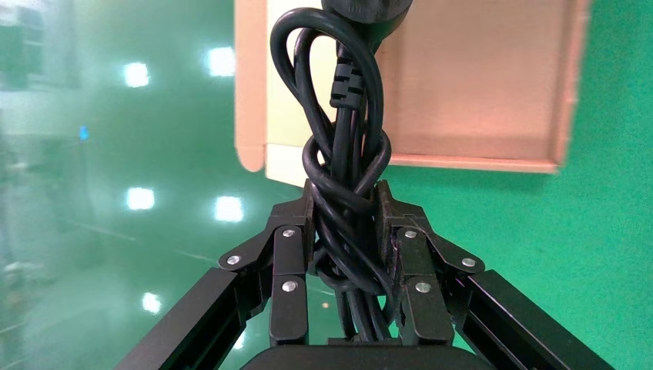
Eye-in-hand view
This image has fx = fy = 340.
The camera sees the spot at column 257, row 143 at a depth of 41 cm.
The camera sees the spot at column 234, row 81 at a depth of 41 cm.
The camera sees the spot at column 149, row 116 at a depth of 50 cm.
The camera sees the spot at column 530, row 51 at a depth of 27 cm.
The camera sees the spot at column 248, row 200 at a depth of 43 cm.
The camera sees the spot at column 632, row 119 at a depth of 25 cm.
